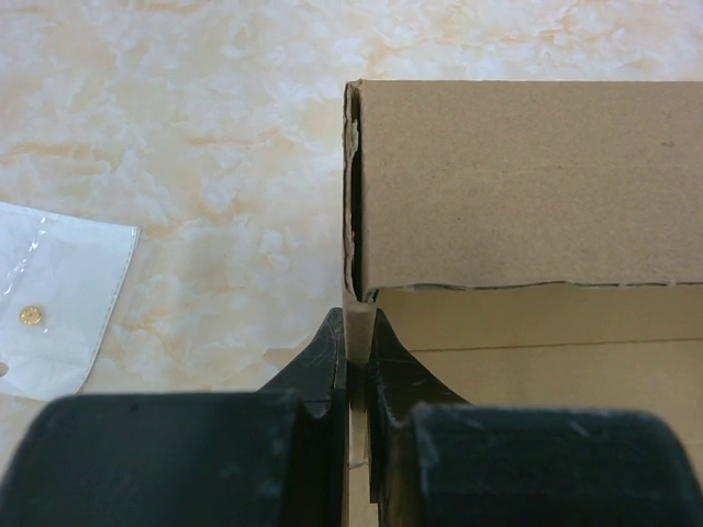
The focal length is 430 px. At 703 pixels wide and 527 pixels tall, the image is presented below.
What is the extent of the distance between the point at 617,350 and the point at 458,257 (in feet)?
0.740

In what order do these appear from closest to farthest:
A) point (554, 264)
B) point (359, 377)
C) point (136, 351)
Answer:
point (554, 264)
point (359, 377)
point (136, 351)

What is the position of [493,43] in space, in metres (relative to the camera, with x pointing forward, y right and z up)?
(0.352, 0.113, 0.183)

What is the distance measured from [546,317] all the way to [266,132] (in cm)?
21.9

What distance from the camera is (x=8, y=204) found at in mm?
267

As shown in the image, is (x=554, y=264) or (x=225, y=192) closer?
(x=554, y=264)

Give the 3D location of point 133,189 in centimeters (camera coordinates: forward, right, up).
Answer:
(28.0, -14.7, 4.9)

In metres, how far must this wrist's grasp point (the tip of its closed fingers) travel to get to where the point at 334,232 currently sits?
0.138

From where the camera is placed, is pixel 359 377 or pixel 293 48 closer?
pixel 359 377

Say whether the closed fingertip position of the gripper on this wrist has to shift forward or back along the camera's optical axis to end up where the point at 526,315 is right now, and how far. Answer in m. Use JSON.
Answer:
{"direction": "forward", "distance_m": 0.061}

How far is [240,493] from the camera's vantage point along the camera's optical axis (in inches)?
1.16

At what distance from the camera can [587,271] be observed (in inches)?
2.91

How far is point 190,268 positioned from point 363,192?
0.209m

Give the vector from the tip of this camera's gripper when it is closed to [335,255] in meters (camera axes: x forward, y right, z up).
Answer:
(0.125, -0.015, 0.025)

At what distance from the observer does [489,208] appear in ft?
0.266

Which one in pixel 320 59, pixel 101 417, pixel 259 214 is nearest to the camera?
pixel 101 417

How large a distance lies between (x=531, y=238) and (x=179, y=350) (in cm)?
22.2

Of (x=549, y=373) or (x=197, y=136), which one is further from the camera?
(x=197, y=136)

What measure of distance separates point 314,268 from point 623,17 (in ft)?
1.181

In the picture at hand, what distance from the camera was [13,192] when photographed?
273mm

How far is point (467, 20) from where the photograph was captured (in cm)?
36.0

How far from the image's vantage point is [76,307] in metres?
0.248

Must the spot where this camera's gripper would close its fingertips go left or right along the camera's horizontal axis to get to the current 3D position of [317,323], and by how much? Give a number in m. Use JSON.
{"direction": "left", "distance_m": 0.024}

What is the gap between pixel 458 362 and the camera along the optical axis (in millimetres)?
244

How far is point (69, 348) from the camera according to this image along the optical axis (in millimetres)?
240

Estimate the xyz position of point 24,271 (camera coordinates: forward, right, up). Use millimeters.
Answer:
(252, -198, -4)

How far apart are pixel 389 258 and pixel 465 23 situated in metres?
0.357
